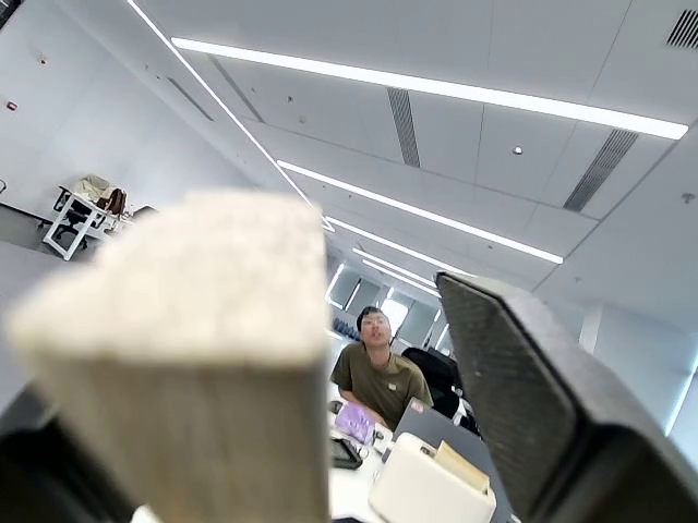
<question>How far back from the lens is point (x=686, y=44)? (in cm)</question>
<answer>139.6 centimeters</answer>
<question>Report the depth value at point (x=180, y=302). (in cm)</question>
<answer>4.4 centimeters</answer>
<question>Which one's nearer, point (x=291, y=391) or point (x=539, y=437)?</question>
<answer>point (x=291, y=391)</answer>
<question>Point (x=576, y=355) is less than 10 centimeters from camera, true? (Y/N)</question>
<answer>Y</answer>
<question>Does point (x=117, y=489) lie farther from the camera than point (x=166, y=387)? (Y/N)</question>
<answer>Y</answer>
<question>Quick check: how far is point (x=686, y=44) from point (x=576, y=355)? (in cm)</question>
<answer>223.1 centimeters</answer>
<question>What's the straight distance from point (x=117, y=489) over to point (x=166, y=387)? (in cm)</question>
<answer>4.2 centimeters</answer>
